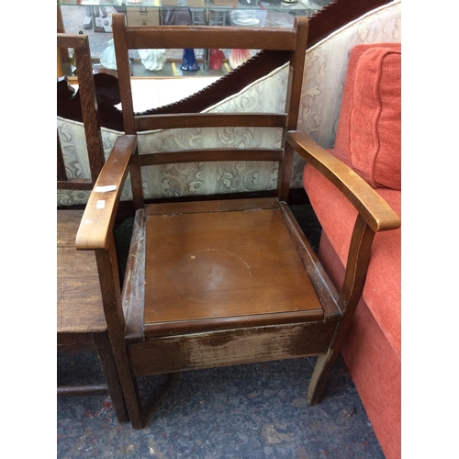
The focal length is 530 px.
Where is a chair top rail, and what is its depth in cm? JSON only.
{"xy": [210, 38], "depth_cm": 141.6}
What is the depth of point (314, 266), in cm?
144.1
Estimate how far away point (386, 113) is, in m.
1.444
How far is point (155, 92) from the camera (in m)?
1.880
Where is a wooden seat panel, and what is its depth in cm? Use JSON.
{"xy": [223, 269], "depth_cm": 141.6}
